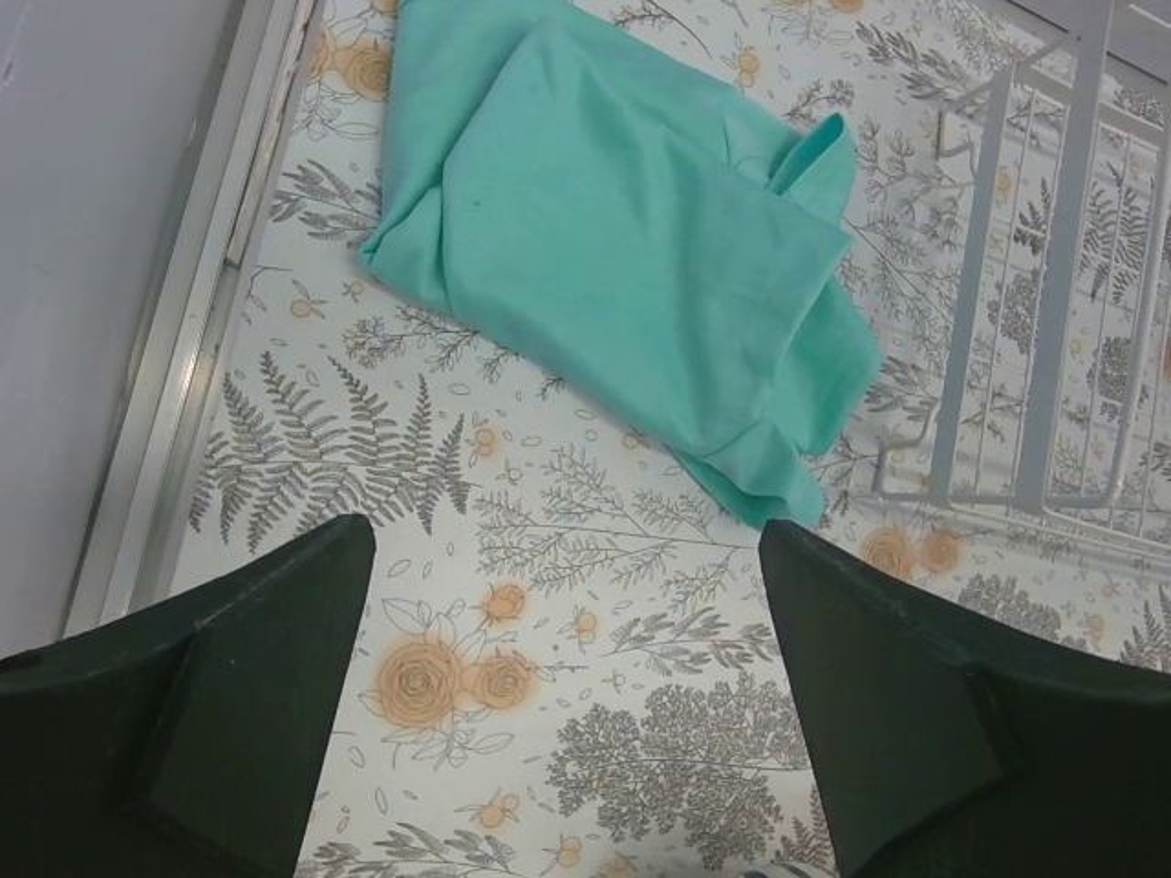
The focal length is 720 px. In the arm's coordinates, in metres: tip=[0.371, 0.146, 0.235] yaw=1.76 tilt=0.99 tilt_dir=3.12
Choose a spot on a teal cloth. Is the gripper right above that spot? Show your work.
Teal cloth: pixel (591, 202)
Going straight down, the gripper lands at: (435, 513)
Error right in the picture ~ 0.069 m
Error up in the picture ~ 0.155 m
Picture right, in the arm's axes = (cos(yaw), sin(yaw)) = (cos(1.76), sin(1.76)) = (-0.188, 0.982)
Picture up, in the arm's axes = (-sin(yaw), cos(yaw)) = (-0.982, -0.188)
Move = error right * picture right + error up * picture up = 0.069 * (-0.188, 0.982) + 0.155 * (-0.982, -0.188) = (-0.165, 0.039) m
Goal = tip + move = (0.371, 0.146) + (-0.165, 0.039) = (0.206, 0.185) m
Distance to move = sqrt((-0.165)**2 + 0.039**2) = 0.170 m
Lined up (within 0.02 m)? 0.170 >= 0.02, so no
